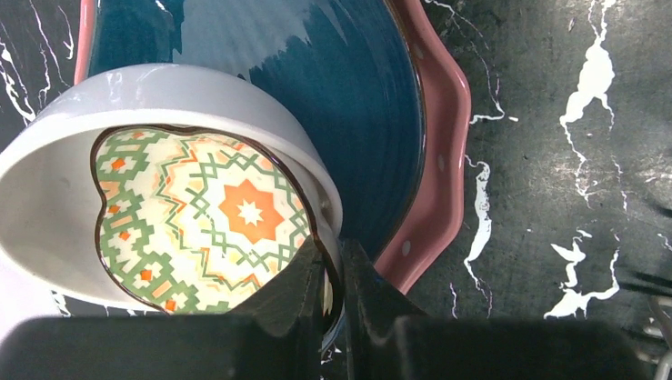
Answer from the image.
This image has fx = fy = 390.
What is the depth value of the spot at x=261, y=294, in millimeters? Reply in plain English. Measured from the camera, the spot at x=261, y=294 is 90 millimeters away.
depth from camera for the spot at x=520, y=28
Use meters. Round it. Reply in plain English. The range from the camera to the spot at x=520, y=28 is 0.14 meters.
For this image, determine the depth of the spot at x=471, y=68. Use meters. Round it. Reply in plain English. The distance between the lens and the spot at x=471, y=68 is 0.15 meters.
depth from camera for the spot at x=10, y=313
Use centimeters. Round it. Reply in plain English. The spot at x=10, y=313 appears at a camera distance of 38 centimeters.
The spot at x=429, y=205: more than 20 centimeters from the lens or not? no
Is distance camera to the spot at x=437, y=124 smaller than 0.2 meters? yes
